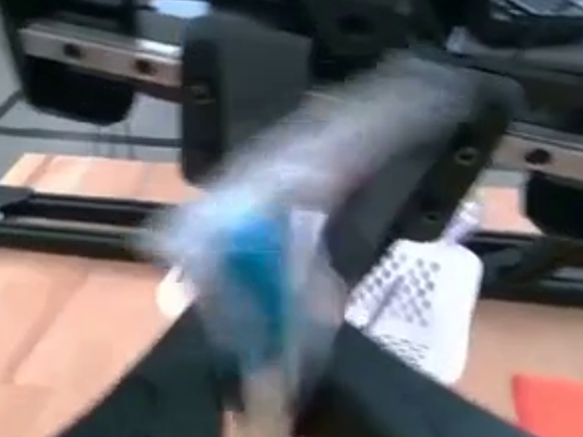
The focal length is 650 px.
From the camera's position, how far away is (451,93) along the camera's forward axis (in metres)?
0.141

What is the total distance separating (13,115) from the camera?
267.0 cm

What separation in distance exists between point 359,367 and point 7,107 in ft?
9.854

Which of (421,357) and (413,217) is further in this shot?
(421,357)

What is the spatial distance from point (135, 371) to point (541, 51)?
0.128 metres

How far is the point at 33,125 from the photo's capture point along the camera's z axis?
2.604 meters

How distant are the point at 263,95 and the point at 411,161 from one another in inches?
1.36

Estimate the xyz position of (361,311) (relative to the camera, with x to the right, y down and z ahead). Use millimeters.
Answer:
(52, 72, 523)

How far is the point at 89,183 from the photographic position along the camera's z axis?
691mm

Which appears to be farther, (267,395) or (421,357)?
(421,357)

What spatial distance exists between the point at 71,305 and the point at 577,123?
1.514 ft

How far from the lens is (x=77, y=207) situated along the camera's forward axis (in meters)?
0.622

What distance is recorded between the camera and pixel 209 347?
0.081 metres

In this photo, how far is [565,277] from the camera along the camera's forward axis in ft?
1.869

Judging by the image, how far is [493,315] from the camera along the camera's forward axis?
551 mm

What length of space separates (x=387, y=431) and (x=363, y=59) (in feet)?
0.353

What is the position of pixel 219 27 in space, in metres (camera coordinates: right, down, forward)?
(-0.016, -0.042, 0.139)

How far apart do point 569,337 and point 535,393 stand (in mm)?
73

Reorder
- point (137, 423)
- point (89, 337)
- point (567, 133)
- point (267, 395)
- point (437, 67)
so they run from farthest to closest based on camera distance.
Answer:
1. point (89, 337)
2. point (567, 133)
3. point (437, 67)
4. point (267, 395)
5. point (137, 423)

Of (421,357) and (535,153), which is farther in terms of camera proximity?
(421,357)

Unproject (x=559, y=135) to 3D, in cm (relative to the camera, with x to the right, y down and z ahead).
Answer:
(6.3, -2.0, 16.5)

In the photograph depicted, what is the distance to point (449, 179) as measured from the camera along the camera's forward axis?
157 mm

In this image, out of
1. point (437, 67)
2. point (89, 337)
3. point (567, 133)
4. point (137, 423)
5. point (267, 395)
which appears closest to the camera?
point (137, 423)
